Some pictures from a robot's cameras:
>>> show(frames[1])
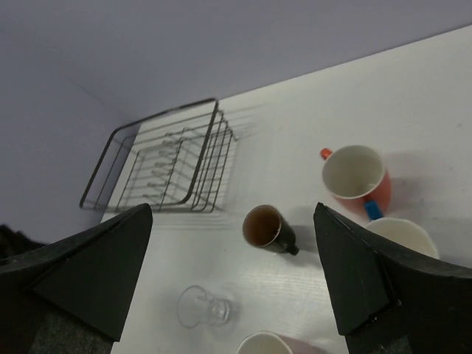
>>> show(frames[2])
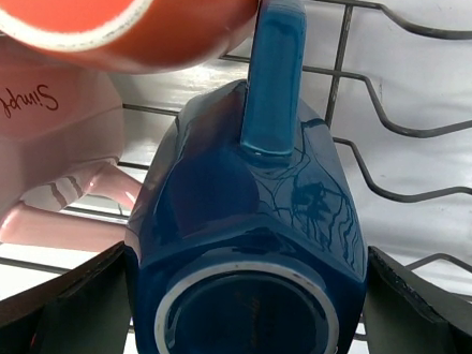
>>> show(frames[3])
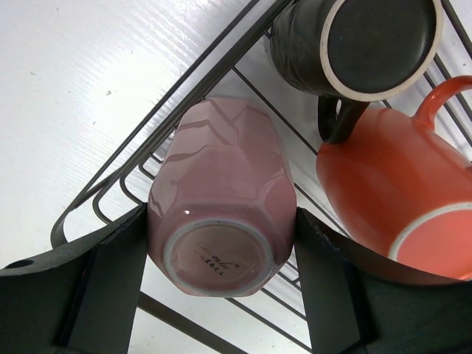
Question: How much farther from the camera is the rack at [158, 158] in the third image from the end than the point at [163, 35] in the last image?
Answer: 64.5 cm

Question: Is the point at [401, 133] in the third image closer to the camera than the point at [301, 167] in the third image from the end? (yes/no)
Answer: yes

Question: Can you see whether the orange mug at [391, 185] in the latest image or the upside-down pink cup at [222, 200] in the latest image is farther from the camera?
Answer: the orange mug

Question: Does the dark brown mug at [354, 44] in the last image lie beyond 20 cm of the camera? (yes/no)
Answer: no

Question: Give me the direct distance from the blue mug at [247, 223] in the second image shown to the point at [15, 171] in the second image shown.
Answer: approximately 8.5 cm

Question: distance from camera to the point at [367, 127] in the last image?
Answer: approximately 18.5 cm

